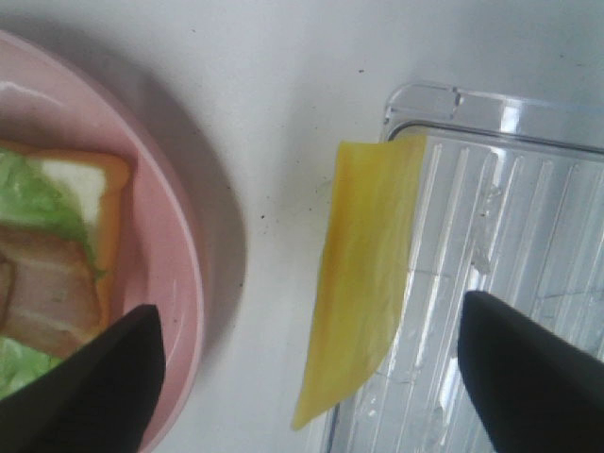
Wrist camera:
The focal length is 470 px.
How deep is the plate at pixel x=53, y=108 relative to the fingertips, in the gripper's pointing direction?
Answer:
9.7 cm
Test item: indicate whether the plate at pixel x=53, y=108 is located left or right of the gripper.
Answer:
Left
